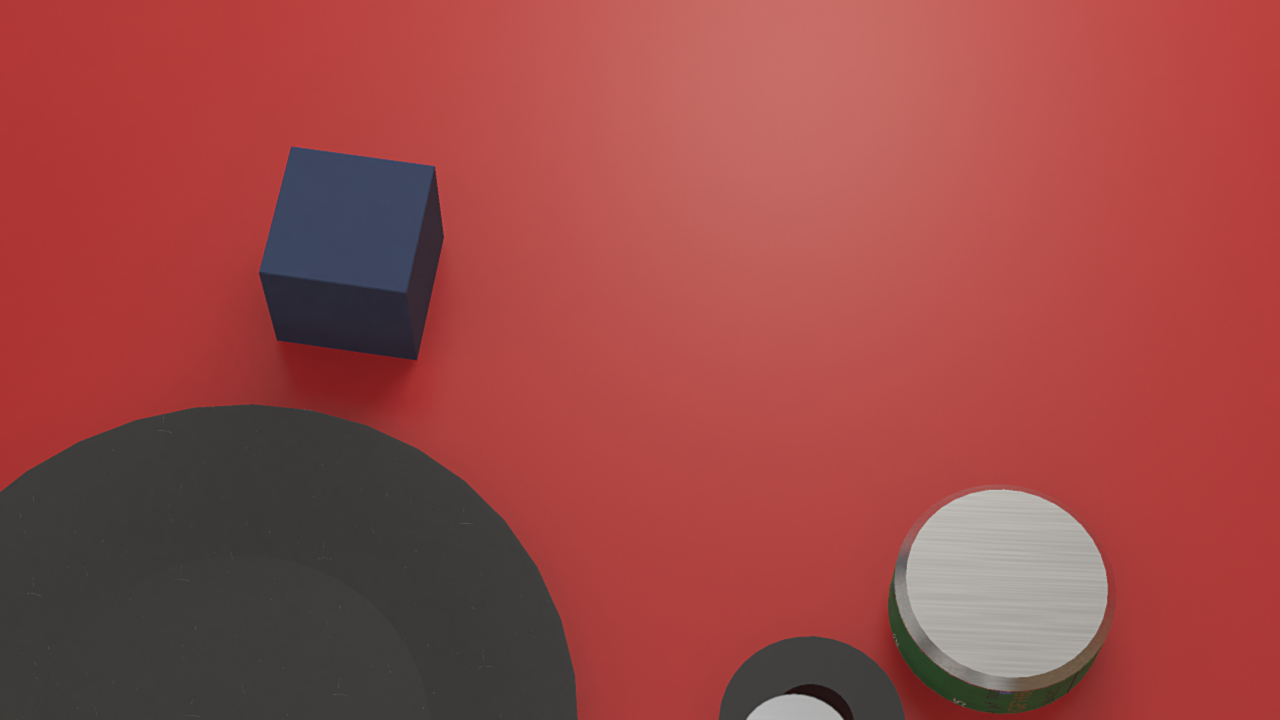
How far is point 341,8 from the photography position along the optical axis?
3.601 feet

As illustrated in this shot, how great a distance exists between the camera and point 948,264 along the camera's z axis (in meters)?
1.04

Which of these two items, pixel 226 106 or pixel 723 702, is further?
pixel 226 106

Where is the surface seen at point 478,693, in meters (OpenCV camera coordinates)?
(-0.062, 0.128, 0.943)

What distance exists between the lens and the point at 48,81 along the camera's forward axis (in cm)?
107.9

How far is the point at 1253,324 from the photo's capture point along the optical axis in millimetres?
1030

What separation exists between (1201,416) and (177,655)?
0.42 metres

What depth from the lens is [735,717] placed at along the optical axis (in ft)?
3.05

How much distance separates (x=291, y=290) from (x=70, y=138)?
0.15 meters

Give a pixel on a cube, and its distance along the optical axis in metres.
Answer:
(353, 253), 0.973 metres

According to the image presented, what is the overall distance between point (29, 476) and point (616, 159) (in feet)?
0.93

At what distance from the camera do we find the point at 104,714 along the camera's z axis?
94.4cm

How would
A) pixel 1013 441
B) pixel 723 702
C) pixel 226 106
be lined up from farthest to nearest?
pixel 226 106, pixel 1013 441, pixel 723 702

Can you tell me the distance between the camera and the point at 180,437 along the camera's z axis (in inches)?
38.53

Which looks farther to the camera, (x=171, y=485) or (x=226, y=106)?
(x=226, y=106)

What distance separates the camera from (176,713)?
945 mm

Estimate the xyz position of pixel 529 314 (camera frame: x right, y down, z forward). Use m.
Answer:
(-0.046, -0.019, 1.029)

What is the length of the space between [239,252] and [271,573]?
149 mm
